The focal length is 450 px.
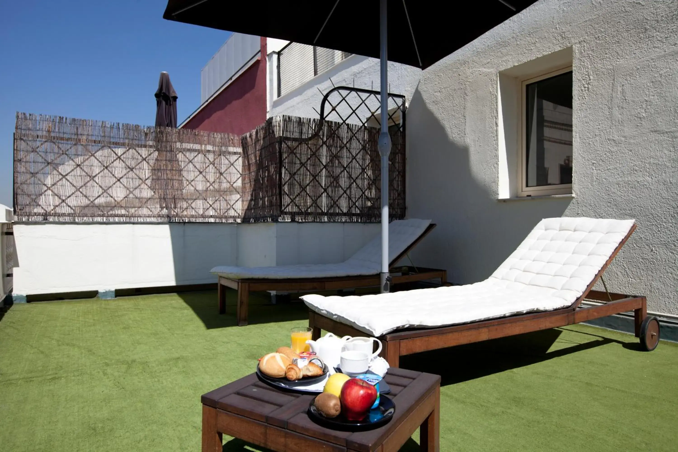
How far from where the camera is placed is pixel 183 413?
6.41ft

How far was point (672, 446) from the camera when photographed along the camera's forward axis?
1.67 meters

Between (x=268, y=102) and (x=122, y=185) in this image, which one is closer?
(x=122, y=185)

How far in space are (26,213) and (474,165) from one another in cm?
487

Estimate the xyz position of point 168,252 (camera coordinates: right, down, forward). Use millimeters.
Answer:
(-2121, 324, 5578)

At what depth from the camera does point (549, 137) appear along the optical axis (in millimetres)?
4430

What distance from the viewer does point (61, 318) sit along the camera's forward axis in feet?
13.3

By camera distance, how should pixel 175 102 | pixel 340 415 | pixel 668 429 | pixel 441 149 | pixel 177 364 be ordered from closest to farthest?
pixel 340 415 < pixel 668 429 < pixel 177 364 < pixel 441 149 < pixel 175 102

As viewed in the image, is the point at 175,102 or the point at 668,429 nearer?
the point at 668,429

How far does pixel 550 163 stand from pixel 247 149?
11.9 feet

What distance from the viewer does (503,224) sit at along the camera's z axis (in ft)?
14.6

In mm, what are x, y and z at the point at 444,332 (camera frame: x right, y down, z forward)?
(525, 529, 2230)

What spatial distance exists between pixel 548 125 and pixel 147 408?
422 centimetres

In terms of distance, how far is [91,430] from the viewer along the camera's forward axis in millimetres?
1804

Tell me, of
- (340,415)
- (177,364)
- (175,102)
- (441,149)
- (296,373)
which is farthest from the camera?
(175,102)

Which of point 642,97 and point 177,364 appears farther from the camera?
point 642,97

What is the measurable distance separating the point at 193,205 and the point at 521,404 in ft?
15.5

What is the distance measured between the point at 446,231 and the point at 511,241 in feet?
2.90

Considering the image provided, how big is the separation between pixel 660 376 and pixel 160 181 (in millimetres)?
5271

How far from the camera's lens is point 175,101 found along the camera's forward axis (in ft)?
30.3

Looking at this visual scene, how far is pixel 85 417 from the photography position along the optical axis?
192cm

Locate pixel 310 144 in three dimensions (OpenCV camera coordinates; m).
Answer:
(-0.33, -0.94, 5.19)

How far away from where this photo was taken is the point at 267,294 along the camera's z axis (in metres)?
5.43
